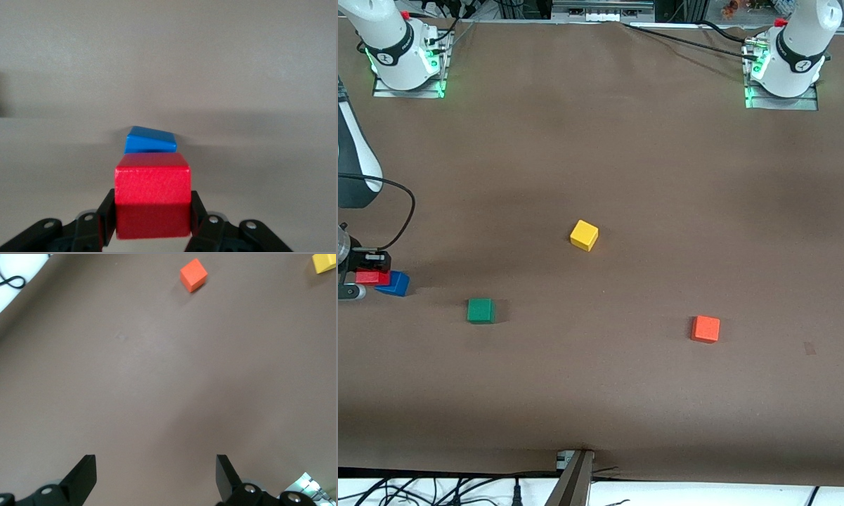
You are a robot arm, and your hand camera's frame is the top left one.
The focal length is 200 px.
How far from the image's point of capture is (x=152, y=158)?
167 millimetres

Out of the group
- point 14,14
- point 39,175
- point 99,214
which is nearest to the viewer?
point 99,214

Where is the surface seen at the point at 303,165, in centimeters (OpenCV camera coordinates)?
(16.5, 4.7, 24.9)

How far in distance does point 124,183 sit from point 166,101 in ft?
0.39

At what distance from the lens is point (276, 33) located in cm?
22.3

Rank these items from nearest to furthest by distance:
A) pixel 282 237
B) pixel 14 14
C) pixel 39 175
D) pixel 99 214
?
1. pixel 99 214
2. pixel 14 14
3. pixel 39 175
4. pixel 282 237

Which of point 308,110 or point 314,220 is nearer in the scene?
point 308,110

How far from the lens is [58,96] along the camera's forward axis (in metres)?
0.23

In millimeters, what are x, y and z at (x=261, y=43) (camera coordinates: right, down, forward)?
(103, -93, 224)

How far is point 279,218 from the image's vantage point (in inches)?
10.18

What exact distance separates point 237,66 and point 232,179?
13.4 centimetres

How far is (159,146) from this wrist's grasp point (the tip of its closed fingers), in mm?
54

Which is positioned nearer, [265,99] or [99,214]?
[99,214]

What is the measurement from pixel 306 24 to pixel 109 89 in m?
0.23

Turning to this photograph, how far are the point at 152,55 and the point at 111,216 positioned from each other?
165 millimetres

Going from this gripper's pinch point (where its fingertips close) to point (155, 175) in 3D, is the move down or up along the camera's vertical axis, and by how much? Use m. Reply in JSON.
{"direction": "up", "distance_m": 0.027}

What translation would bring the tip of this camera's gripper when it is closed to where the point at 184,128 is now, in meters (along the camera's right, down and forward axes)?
(0.028, -0.058, 0.073)

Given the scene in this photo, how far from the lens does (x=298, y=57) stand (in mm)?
228

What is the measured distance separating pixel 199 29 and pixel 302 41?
116 millimetres

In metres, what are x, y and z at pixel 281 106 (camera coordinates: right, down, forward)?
(0.131, -0.024, 0.236)

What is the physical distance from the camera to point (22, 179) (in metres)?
0.24

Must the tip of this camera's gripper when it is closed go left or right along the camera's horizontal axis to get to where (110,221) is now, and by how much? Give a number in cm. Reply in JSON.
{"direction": "left", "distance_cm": 2.9}

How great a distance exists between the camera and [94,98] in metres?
0.23

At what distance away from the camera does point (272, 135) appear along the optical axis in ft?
0.79

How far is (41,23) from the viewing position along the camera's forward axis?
21.4 cm

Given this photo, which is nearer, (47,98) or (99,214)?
(99,214)

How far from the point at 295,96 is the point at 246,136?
7.3cm
